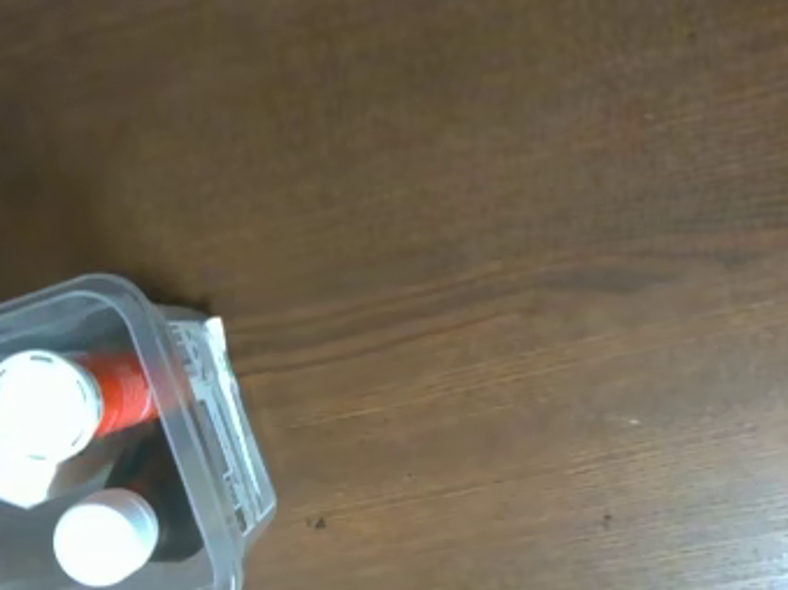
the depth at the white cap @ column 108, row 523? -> 25.3 cm
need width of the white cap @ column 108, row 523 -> 3.5 cm
